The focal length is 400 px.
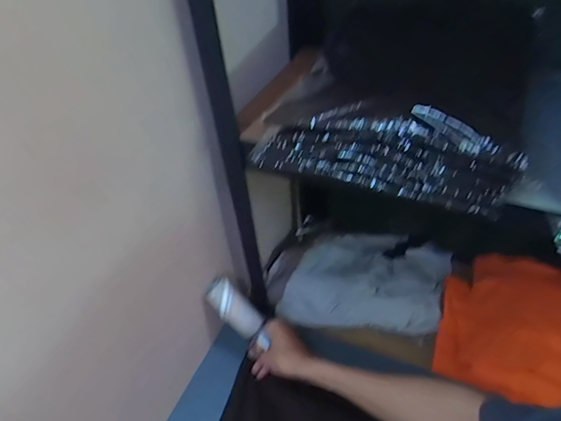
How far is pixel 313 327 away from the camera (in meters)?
0.831

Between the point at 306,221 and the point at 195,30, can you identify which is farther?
the point at 306,221

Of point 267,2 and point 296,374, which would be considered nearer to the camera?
point 296,374

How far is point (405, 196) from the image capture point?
16.59 inches

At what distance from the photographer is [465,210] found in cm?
40.3

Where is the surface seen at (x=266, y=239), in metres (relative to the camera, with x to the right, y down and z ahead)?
(-0.036, 0.076, 1.060)

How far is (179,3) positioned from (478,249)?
0.804 metres

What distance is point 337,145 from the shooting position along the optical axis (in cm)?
41.8

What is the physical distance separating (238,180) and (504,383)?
0.551 m

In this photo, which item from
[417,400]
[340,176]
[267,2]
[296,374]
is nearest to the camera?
[340,176]

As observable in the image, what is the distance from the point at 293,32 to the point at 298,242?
525 mm

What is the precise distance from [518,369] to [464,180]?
450 millimetres

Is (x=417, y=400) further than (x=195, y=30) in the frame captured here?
Yes

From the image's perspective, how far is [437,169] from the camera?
38.2 centimetres

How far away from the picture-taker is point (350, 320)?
82.1cm

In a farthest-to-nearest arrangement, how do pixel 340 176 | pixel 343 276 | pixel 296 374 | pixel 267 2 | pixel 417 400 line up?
pixel 343 276 > pixel 267 2 > pixel 296 374 > pixel 417 400 > pixel 340 176

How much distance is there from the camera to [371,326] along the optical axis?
80.9 cm

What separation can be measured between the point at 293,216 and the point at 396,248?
0.873ft

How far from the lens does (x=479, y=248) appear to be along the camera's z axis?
0.914m

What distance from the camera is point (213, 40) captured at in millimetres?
446

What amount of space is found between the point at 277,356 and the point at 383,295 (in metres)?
0.275

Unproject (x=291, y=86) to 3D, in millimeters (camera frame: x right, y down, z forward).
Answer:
(16, -183, 588)

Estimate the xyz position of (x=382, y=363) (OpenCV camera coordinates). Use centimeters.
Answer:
(18.9, 28.4, 74.2)
